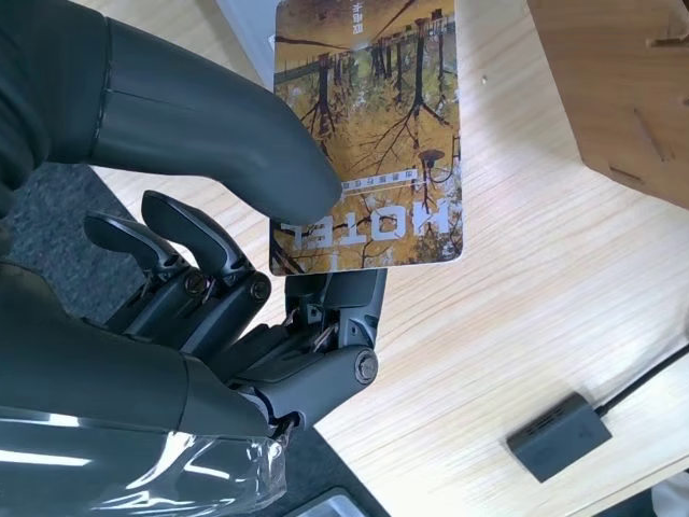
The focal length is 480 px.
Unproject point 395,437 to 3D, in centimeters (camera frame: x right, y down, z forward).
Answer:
(3.5, 12.4, 33.3)

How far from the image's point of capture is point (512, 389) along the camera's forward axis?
33.2 cm

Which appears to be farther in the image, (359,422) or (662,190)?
(359,422)

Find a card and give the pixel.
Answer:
(370, 141)

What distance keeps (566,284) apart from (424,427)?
134 millimetres

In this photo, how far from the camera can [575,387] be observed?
0.337 m

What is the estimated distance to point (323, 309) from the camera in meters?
0.135

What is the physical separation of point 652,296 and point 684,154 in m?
0.158

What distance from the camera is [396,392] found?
0.320 metres

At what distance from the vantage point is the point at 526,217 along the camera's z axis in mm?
287

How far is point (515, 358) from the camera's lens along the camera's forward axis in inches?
12.70

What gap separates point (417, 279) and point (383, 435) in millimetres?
117

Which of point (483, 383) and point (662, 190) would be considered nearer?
point (662, 190)

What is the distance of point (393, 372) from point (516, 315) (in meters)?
0.087

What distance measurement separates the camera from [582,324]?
0.320 metres

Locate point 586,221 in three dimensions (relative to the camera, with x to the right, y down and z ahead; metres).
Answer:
(0.146, -0.023, 0.294)

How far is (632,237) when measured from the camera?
11.90 inches
